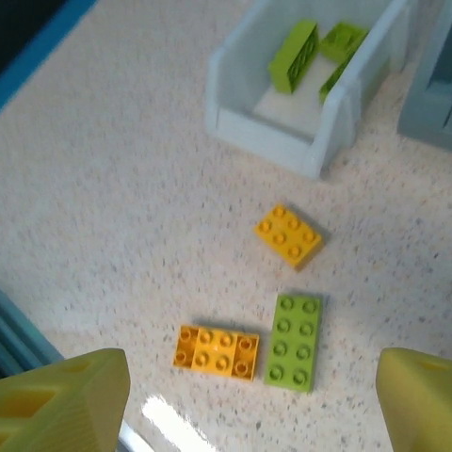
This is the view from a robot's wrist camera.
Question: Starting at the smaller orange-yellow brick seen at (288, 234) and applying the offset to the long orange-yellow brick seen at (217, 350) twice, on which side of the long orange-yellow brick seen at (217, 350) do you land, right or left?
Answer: Left

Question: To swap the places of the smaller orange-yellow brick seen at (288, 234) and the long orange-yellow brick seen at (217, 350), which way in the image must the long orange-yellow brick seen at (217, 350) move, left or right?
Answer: Right

